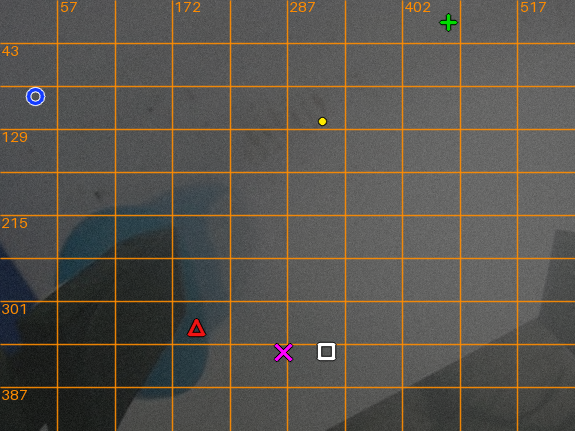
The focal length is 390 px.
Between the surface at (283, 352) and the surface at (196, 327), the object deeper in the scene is the surface at (283, 352).
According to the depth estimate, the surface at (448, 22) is 28 cm from the camera.
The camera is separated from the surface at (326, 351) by 32 cm.
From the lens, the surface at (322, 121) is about 29 cm away.
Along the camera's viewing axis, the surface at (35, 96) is 30 cm out.
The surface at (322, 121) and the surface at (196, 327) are 19 cm apart.
